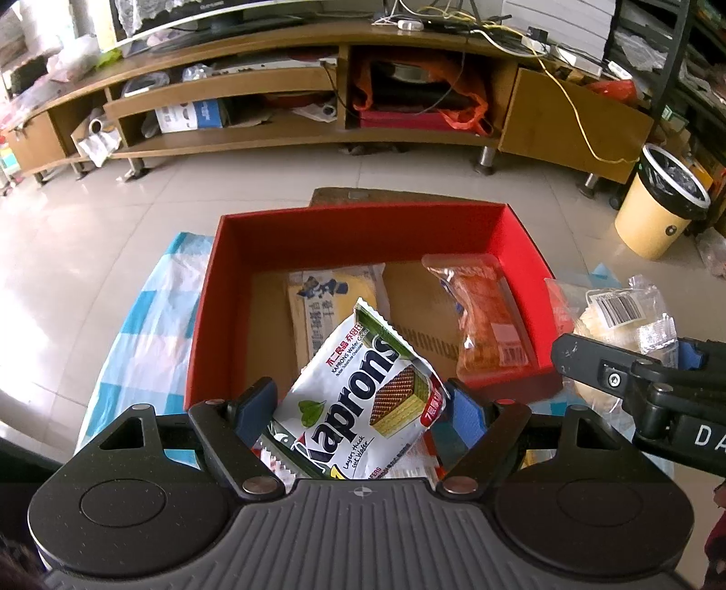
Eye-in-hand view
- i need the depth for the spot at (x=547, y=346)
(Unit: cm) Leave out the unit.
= 26.6
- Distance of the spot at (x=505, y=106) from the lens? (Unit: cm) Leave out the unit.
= 68.2
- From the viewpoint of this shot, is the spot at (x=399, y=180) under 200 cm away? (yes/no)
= Yes
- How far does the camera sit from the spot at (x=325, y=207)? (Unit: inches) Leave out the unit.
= 11.7
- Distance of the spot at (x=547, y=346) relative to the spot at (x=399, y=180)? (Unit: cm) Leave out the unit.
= 69.5
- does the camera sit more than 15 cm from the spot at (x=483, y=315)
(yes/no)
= Yes
